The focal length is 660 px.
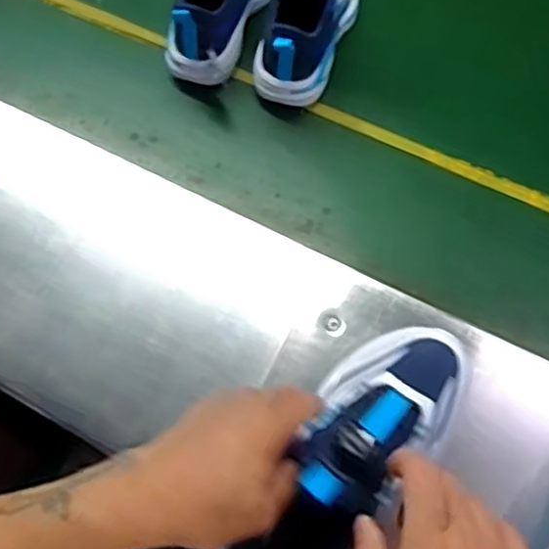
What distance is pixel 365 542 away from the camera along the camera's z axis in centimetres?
41.2

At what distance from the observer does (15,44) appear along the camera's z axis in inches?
29.91

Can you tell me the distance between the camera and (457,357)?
0.533 m

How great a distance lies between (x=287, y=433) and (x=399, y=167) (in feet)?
1.136

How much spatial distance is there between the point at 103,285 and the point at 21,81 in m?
0.308

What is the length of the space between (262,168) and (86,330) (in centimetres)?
24.9

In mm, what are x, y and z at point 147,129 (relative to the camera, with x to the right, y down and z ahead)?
(-141, -161, 709)

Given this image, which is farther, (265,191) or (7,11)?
(7,11)

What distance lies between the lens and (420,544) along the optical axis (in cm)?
39.3

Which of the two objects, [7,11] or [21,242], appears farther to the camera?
[7,11]

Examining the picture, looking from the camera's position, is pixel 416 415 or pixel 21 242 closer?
pixel 416 415

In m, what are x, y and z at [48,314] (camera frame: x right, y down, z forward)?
(-0.200, 0.032, 0.588)

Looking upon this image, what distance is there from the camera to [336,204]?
67.9cm

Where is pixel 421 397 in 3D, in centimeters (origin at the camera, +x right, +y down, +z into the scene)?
(10.6, 8.5, 50.7)

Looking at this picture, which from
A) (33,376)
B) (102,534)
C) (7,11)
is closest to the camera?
(102,534)

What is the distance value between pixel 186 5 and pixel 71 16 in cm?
22.2

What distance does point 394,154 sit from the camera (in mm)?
701

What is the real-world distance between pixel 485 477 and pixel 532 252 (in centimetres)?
21.9

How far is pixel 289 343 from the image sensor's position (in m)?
0.596

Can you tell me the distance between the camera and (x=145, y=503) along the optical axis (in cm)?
41.6

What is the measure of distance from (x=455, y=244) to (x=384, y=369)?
0.196 meters

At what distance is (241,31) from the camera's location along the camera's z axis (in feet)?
2.369

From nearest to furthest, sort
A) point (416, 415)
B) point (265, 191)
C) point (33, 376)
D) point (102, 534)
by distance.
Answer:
point (102, 534) → point (416, 415) → point (33, 376) → point (265, 191)
